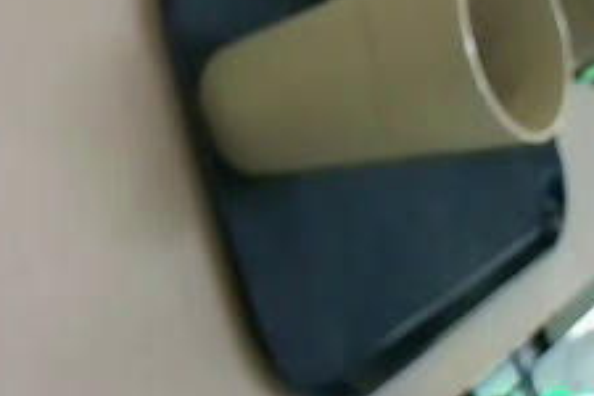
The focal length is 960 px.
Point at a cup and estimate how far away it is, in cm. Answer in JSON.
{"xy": [442, 59], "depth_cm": 35.3}
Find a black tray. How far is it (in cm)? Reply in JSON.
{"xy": [360, 260], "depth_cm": 52.2}
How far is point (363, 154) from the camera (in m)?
0.414
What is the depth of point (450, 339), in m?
0.575
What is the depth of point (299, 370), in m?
0.468
